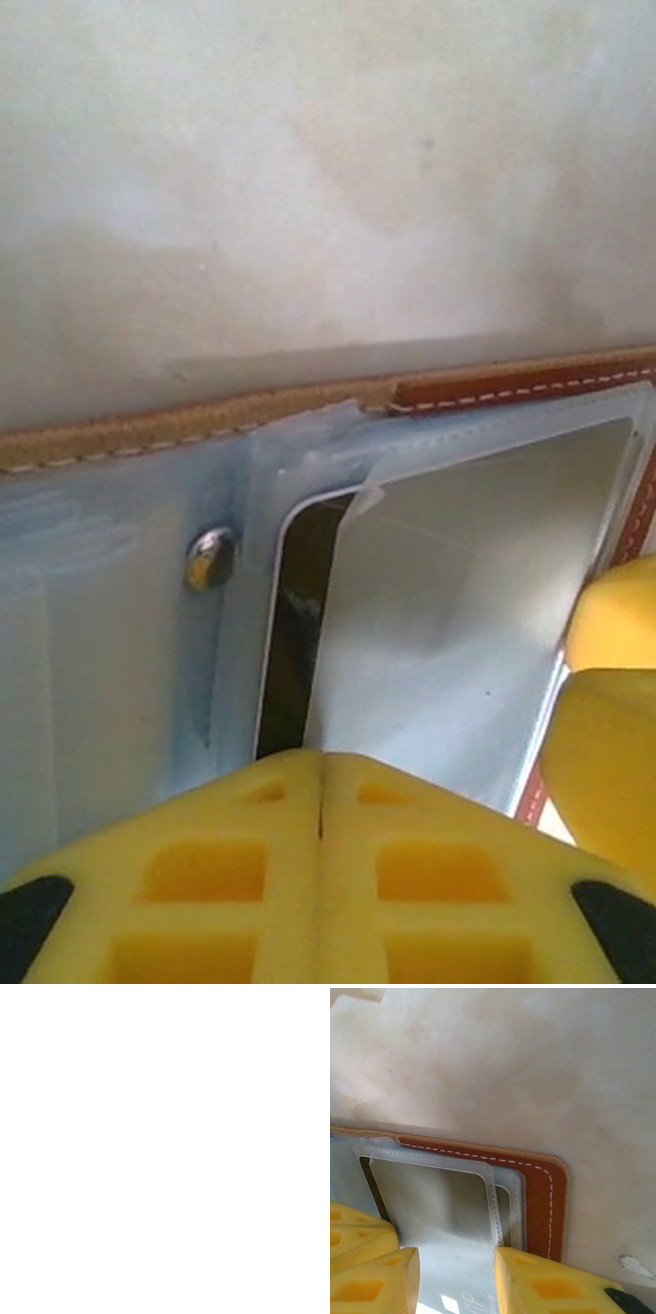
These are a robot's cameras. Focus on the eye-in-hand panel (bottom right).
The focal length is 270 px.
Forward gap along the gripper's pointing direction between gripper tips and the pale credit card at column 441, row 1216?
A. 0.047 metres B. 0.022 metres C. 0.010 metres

C

